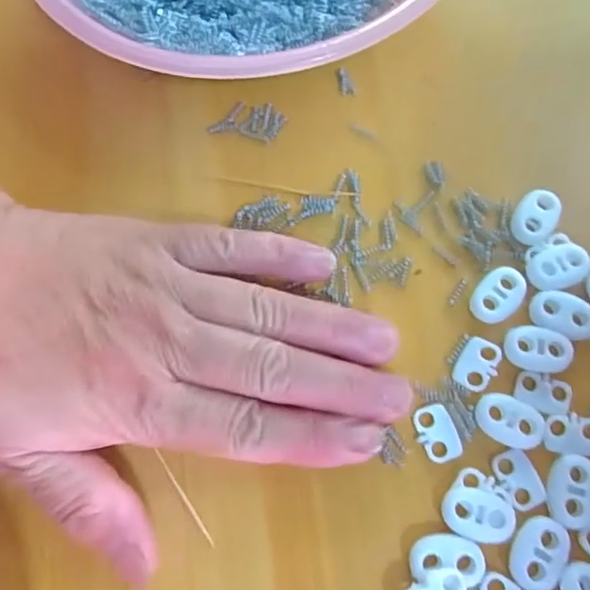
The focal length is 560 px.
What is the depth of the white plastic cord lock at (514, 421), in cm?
18.5
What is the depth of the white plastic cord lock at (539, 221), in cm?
20.7
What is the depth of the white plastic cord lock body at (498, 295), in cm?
19.8
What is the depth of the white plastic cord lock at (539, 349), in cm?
19.2
